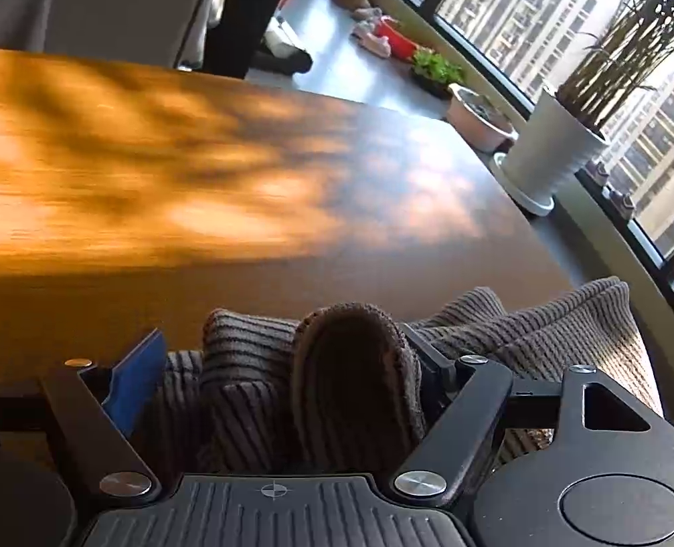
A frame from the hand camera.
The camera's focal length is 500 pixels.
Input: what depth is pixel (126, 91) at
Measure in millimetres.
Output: 266
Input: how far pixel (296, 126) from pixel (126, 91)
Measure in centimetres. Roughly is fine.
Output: 12
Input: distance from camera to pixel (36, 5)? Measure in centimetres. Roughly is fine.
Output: 48
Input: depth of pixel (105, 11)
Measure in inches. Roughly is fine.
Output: 22
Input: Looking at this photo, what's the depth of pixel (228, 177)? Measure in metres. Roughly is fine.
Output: 0.26
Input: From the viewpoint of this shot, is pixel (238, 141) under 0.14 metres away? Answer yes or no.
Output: No
